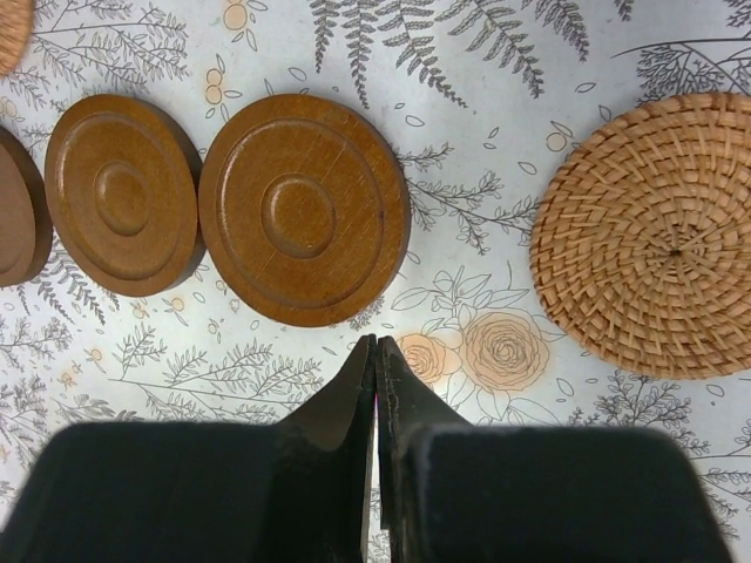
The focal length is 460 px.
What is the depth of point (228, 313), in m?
0.258
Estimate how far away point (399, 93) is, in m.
0.195
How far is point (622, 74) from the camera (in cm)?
16.6
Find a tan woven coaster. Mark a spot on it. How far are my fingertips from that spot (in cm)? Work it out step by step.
Where the fingertips would meet: pixel (377, 344), depth ≈ 14.9 cm
Tan woven coaster: pixel (642, 231), depth ≈ 17.3 cm
Ahead = object depth − fingertip depth = 17.3 − 14.9 = 2.4 cm
Right of the fingertips ≈ 10.0 cm
Down from the fingertips ≈ -3.9 cm
Straight-line distance = √(ahead² + right² + down²) = √(2.4² + 10.0² + (-3.9)²) = 11.0 cm
